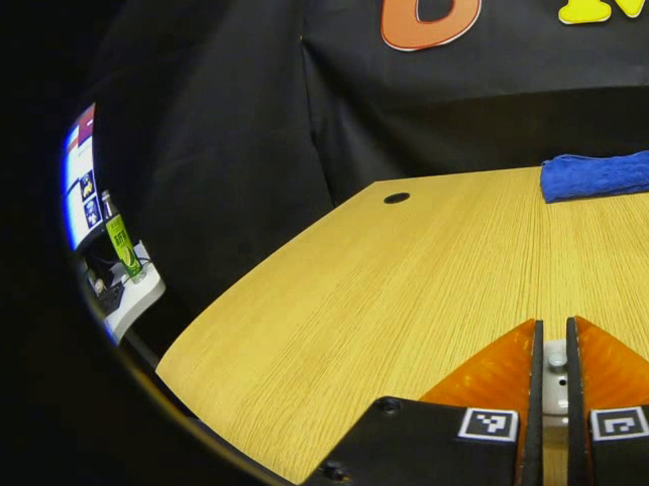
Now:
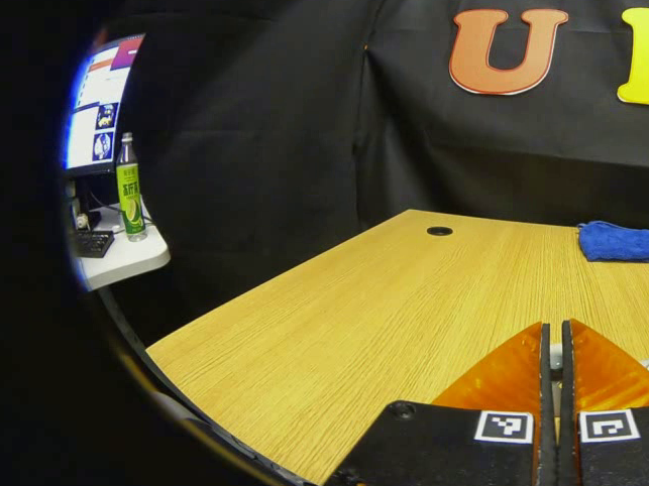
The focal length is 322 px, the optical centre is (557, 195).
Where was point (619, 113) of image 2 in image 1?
[565, 37]
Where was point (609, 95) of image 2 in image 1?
[550, 20]
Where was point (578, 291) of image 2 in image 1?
[528, 243]
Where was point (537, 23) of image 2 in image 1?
out of view
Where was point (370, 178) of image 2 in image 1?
[336, 161]
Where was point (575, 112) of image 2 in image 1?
[517, 45]
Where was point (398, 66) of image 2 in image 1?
[334, 46]
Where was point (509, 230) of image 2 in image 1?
[471, 183]
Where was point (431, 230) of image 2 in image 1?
[388, 199]
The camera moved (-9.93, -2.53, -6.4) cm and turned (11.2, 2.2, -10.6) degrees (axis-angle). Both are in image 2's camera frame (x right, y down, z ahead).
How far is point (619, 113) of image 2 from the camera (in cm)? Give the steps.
Same point in image 1: (565, 37)
Lens distortion: too large to triangulate
Depth ≈ 74.5 cm
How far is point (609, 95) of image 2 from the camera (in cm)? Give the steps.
Same point in image 1: (550, 20)
Lens distortion: too large to triangulate
Depth ≈ 74.6 cm
